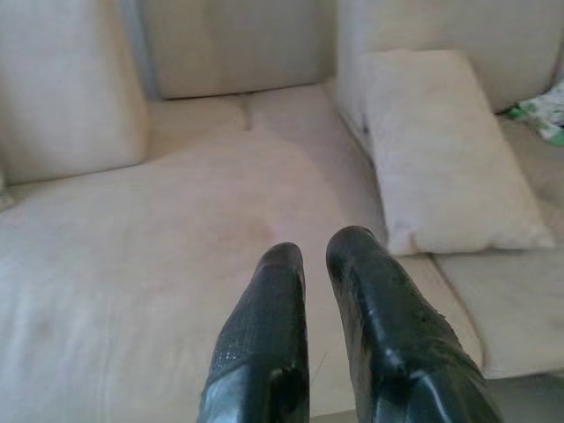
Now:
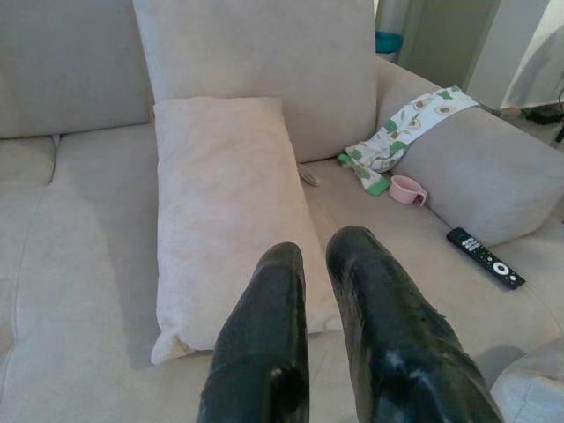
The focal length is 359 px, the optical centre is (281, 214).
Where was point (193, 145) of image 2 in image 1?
[402, 89]
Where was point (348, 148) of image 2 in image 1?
[522, 102]
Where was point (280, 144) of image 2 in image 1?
[475, 91]
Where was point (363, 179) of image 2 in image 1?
[542, 130]
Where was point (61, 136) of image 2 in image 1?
[248, 94]
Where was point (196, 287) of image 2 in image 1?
[425, 198]
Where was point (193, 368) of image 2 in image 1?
[416, 264]
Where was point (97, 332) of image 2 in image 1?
[333, 232]
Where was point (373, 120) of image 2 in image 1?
[550, 74]
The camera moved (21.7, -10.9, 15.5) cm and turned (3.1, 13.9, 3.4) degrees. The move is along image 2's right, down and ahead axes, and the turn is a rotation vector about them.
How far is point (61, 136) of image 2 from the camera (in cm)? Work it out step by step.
Match in image 1: (248, 94)
Lens distortion: small
With the camera's turn undone = (248, 94) rotated by (-3.1, -13.9, -3.4) degrees = (151, 114)
Shift in x = 151 − 61 = 90 px
Pixels from centre = 151 − 281 = -130 px
Depth = (focal length × move right − pixels from centre × move ahead) ÷ shift = (359 × 21.7 − (-130) × 15.5) ÷ 90 = (7790.3 − (-2015)) ÷ 90 = 9805.3 ÷ 90 = 108.9 cm
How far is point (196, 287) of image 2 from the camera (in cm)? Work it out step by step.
Match in image 1: (425, 198)
Lens distortion: small
With the camera's turn undone = (425, 198) rotated by (-3.1, -13.9, -3.4) degrees = (331, 212)
Shift in x = 331 − 196 = 135 px
Pixels from centre = 331 − 281 = 50 px
Depth = (focal length × move right − pixels from centre × move ahead) ÷ shift = (359 × 21.7 − 50 × 15.5) ÷ 135 = (7790.3 − 775) ÷ 135 = 7015.3 ÷ 135 = 52.0 cm
